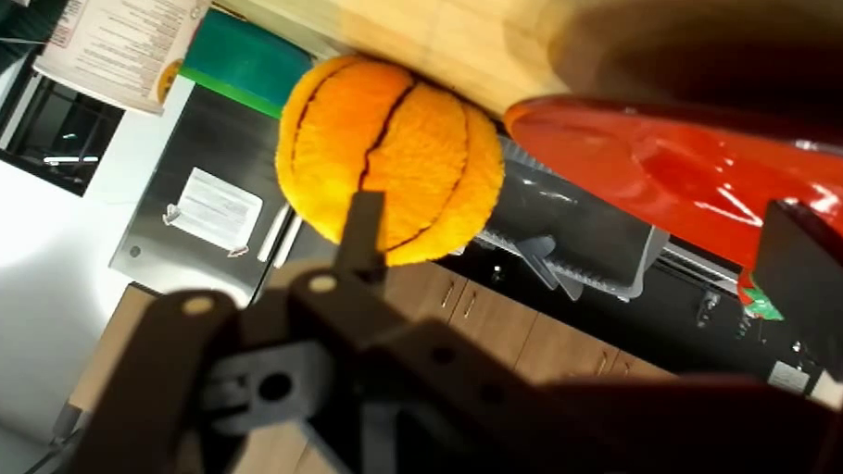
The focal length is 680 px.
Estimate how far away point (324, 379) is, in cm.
11.3
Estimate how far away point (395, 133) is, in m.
0.355
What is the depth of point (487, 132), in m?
0.399
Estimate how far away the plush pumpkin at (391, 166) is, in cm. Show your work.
Real span ≈ 12.8 cm
Edge pixels: (283, 112), (488, 215)
Apparent span = √((488 - 283)² + (215 - 112)²) = 229 px
Distance = focal length × real span / apparent span = 680 × 12.8 / 229 = 38.0 cm
